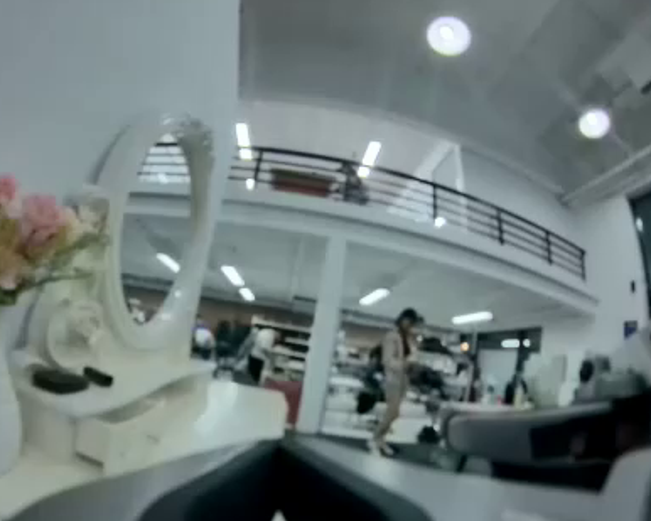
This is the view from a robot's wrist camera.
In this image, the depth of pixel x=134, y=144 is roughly 0.41 m.
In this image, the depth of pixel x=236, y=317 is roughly 4.86 m.
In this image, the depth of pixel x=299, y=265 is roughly 4.19 m.
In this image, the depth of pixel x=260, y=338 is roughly 3.61 m.
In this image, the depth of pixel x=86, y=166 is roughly 0.33 m.
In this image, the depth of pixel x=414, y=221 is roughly 3.35 m.
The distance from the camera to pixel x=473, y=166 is 4.54 m.
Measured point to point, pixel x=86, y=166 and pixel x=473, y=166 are 5.48 m apart.
